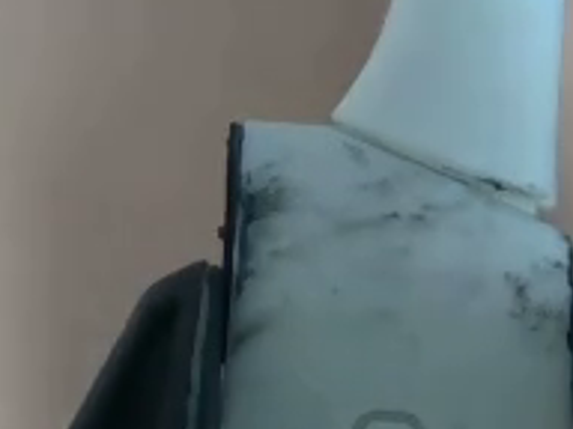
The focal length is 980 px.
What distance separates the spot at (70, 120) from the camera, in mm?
Roughly 211mm

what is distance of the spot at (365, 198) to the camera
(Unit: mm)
Roughly 131mm

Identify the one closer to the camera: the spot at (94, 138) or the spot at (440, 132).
The spot at (440, 132)

